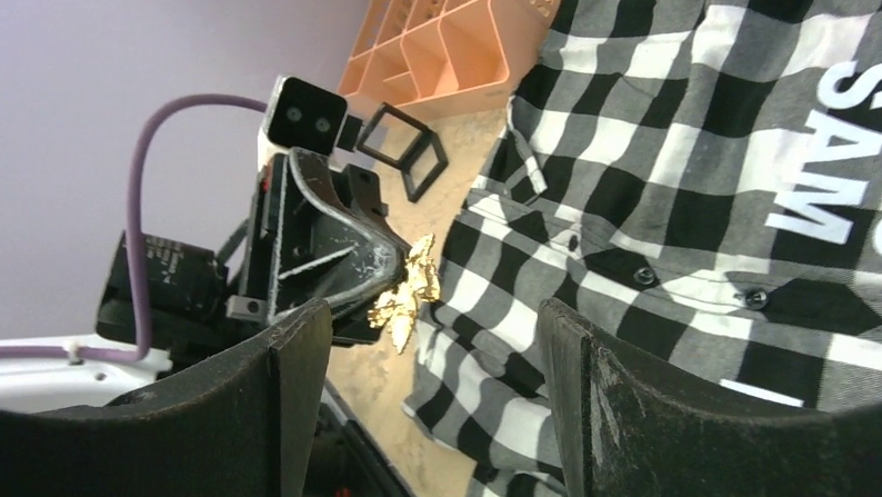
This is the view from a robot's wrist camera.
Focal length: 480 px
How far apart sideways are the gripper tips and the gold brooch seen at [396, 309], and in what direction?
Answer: left 1.5 centimeters
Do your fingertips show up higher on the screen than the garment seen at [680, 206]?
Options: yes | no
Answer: no
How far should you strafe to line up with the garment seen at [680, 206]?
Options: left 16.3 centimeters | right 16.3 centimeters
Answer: right 16.3 centimeters
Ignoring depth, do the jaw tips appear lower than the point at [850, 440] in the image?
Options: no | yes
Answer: no
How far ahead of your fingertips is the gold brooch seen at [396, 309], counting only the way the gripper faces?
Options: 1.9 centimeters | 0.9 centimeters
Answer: 1.9 centimeters
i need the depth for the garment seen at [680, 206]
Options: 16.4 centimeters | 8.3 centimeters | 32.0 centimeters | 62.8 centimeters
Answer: 32.0 centimeters
